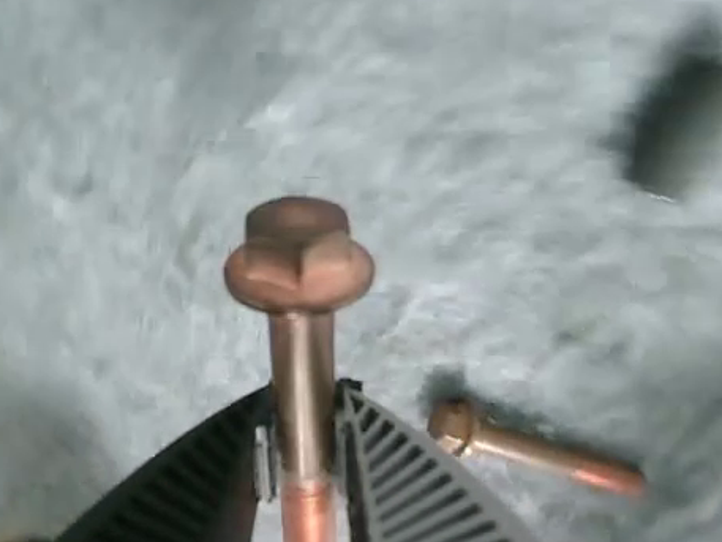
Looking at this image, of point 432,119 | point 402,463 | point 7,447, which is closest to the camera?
point 402,463

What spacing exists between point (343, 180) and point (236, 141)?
0.102 feet

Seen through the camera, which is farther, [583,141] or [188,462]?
[583,141]

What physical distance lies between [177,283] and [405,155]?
7.5 centimetres

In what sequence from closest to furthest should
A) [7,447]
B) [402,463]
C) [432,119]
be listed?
[402,463], [432,119], [7,447]

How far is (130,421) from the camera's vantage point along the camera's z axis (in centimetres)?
22.0

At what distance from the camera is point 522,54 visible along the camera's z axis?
19.0 cm

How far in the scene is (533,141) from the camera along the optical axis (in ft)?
0.647

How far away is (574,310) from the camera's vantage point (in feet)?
0.703

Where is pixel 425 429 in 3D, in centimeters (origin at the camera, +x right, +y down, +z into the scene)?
(2.1, 5.0, 22.6)

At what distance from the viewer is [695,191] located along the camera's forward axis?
0.204 m

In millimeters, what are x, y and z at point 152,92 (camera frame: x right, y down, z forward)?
(-55, -47, 188)

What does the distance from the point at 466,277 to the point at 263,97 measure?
0.077 meters

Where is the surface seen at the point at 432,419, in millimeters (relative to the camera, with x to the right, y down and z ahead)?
(22, 46, 222)

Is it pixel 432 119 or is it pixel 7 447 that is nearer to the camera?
pixel 432 119

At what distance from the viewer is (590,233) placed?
207 mm

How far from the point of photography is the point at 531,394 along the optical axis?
22.3 cm

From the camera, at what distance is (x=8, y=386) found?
0.214 metres

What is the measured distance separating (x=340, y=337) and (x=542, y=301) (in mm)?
60

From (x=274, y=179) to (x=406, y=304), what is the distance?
0.053 metres

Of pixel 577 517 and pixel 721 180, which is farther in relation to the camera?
pixel 577 517

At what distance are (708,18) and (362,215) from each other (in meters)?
0.099

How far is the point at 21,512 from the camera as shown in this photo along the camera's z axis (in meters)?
0.229
